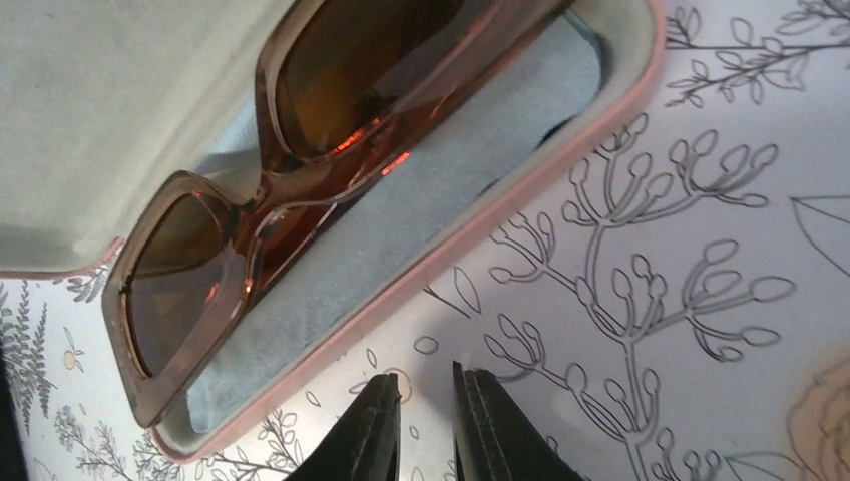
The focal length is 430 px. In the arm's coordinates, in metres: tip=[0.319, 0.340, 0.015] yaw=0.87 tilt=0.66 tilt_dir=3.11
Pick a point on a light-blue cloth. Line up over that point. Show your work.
Light-blue cloth: pixel (544, 89)
Where the gripper would land: (446, 390)
Offset right in the picture ≈ 0.026 m
Offset up in the picture ≈ 0.065 m
Picture right, in the arm's axes = (cos(yaw), sin(yaw)) = (cos(0.87), sin(0.87)) = (0.645, 0.764)
Picture up, in the arm's axes = (-sin(yaw), cos(yaw)) = (-0.764, 0.645)
Move = offset right × picture right + offset up × picture up = 0.026 × (0.645, 0.764) + 0.065 × (-0.764, 0.645) = (-0.033, 0.062) m
Goal = tip + move = (0.319, 0.340) + (-0.033, 0.062) = (0.286, 0.402) m
Distance to move = √((-0.033)² + 0.062²) = 0.070 m
Lined up already (within 0.02 m)? 0.070 ≥ 0.02, so no
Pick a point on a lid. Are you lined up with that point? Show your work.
Lid: pixel (128, 72)
Where the gripper would land: (446, 390)
Offset right in the picture ≈ -0.070 m
Offset up in the picture ≈ 0.078 m
Picture right, in the arm's axes = (cos(yaw), sin(yaw)) = (cos(0.87), sin(0.87)) = (0.645, 0.764)
Picture up, in the arm's axes = (-sin(yaw), cos(yaw)) = (-0.764, 0.645)
Move = offset right × picture right + offset up × picture up = -0.070 × (0.645, 0.764) + 0.078 × (-0.764, 0.645) = (-0.105, -0.003) m
Goal = tip + move = (0.319, 0.340) + (-0.105, -0.003) = (0.214, 0.337) m
Distance to move = √((-0.105)² + (-0.003)²) = 0.105 m
Lined up (within 0.02 m)? 0.105 ≥ 0.02, so no
